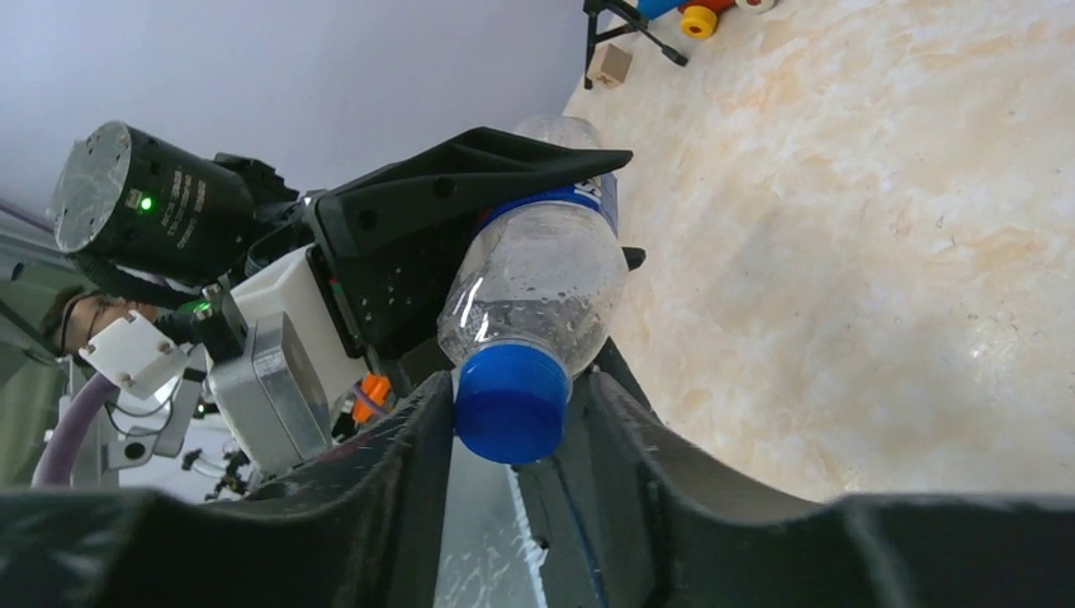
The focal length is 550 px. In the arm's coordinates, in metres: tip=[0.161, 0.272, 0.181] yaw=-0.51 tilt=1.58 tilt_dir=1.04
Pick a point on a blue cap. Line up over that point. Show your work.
Blue cap: at (511, 403)
Where the gripper would land: (888, 508)
Gap right in the image ≈ 0.004 m
Gap up in the image ≈ -0.010 m (as if seen from straight overhead; perspective puts the point's pixel above the landing spot)
Image right, in the arm's axes = (cos(yaw), sin(yaw)) = (cos(-0.51), sin(-0.51)) = (0.873, -0.488)
Image up, in the arm's axes = (-sin(yaw), cos(yaw)) = (0.488, 0.873)
Move = gap right · image right + gap up · image up = 0.004 · (0.873, -0.488) + (-0.010) · (0.488, 0.873) = (-0.001, -0.011) m
Target = tip + move = (0.161, 0.272) + (-0.001, -0.011) = (0.160, 0.261) m
Length of the move = √((-0.001)² + (-0.011)²) = 0.011 m
Lined up before the move (within 0.02 m)? 0.011 < 0.02, so yes
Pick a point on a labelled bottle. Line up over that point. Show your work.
Labelled bottle: at (539, 272)
Where the gripper would land: (888, 508)
Gap right in the image ≈ 0.003 m
Gap up in the image ≈ 0.041 m
Image right, in the arm's axes = (cos(yaw), sin(yaw)) = (cos(-0.51), sin(-0.51)) = (0.873, -0.488)
Image up, in the arm's axes = (-sin(yaw), cos(yaw)) = (0.488, 0.873)
Move = gap right · image right + gap up · image up = 0.003 · (0.873, -0.488) + 0.041 · (0.488, 0.873) = (0.023, 0.034) m
Target = tip + move = (0.161, 0.272) + (0.023, 0.034) = (0.184, 0.306) m
Length of the move = √(0.023² + 0.034²) = 0.041 m
Lined up before the move (within 0.02 m)? 0.041 ≥ 0.02, so no
